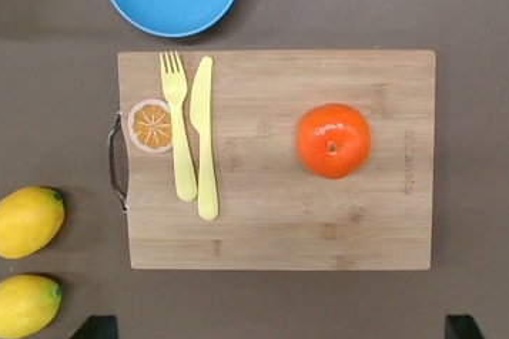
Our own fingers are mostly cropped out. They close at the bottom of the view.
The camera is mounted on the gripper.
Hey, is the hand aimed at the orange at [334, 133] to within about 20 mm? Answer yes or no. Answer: no
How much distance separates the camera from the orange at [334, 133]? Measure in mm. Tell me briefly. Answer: Maybe 521 mm.
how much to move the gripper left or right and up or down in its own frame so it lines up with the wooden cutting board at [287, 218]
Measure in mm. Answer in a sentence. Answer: Move 24 mm to the left and 83 mm down.
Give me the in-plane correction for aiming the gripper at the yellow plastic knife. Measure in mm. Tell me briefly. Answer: 111 mm to the left and 51 mm up.
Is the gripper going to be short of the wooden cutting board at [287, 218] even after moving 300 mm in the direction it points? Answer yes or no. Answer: yes
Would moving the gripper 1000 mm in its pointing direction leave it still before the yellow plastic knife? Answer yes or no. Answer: no
